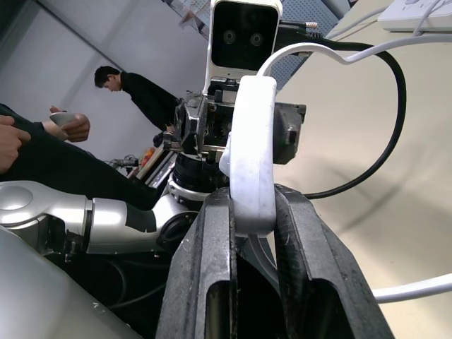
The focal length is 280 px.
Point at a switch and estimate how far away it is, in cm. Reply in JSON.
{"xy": [252, 151], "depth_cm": 8.8}
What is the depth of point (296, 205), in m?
0.077
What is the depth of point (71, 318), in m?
0.219
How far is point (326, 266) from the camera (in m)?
0.061
